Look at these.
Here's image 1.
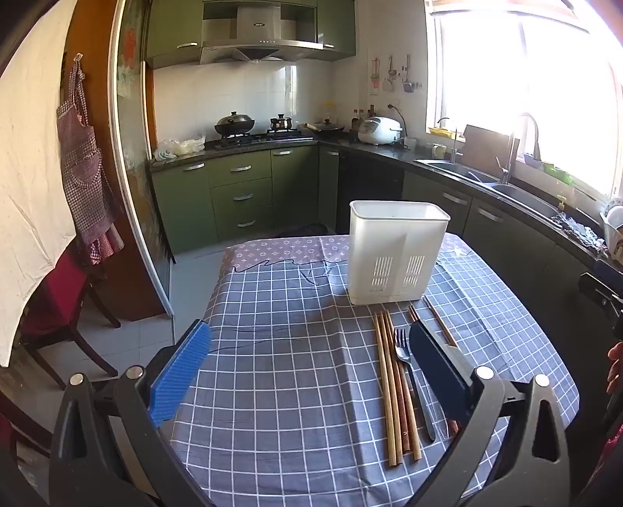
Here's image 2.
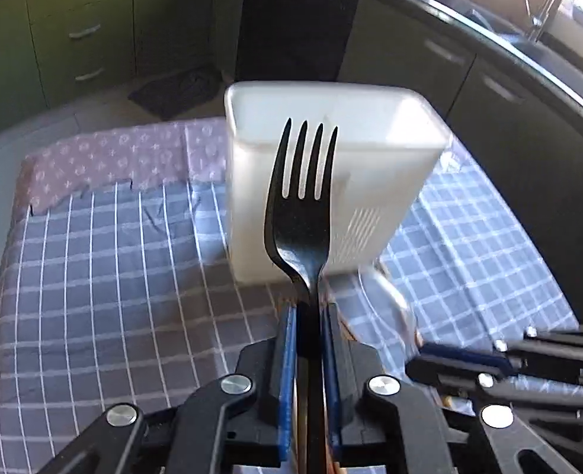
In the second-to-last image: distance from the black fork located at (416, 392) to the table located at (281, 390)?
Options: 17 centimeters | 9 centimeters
17 centimeters
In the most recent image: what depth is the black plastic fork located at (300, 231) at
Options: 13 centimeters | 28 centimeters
13 centimeters
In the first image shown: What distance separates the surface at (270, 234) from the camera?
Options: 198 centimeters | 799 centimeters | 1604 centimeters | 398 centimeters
198 centimeters
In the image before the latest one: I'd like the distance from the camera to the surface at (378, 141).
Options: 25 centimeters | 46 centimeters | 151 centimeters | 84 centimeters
151 centimeters
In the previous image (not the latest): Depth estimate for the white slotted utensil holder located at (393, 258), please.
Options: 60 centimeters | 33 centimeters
33 centimeters
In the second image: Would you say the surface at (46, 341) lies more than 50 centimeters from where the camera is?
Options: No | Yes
No
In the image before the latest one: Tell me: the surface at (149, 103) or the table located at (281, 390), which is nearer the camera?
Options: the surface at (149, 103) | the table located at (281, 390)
the table located at (281, 390)
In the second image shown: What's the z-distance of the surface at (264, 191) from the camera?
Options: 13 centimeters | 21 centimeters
21 centimeters
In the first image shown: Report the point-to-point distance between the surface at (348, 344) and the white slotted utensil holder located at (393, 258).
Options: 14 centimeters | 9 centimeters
14 centimeters
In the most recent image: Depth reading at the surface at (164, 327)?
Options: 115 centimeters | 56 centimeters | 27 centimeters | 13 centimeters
27 centimeters
